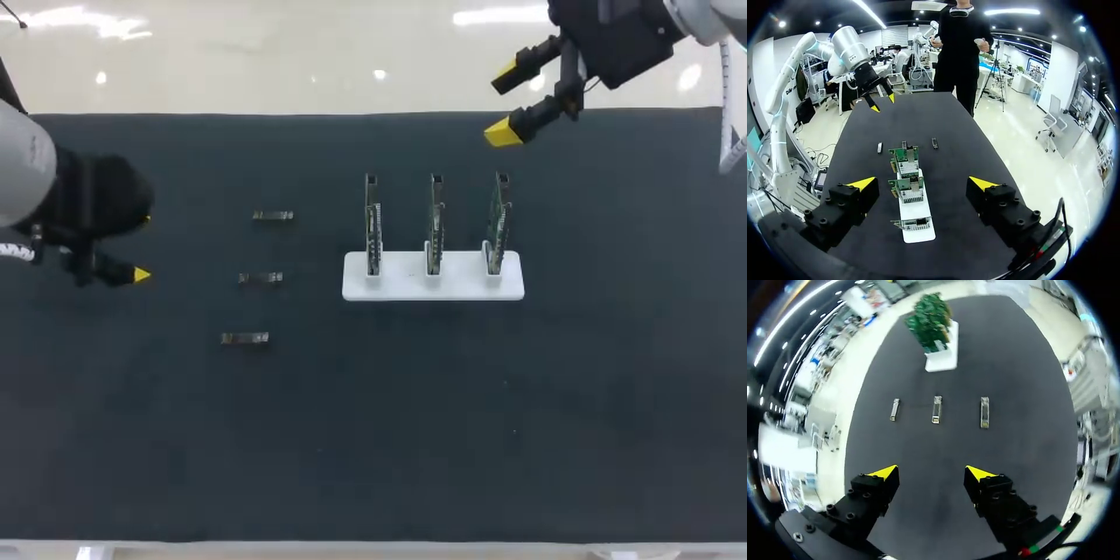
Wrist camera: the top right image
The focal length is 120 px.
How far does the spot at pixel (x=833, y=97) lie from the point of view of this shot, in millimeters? Approx. 2355mm.
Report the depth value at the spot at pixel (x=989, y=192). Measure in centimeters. Approx. 7.0cm.
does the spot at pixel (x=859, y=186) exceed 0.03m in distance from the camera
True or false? True.
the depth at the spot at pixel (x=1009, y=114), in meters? Approx. 2.151m.
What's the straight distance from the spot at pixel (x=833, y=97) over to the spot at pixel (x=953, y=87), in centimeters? Approx. 297.4cm.
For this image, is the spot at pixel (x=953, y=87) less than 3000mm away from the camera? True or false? True.
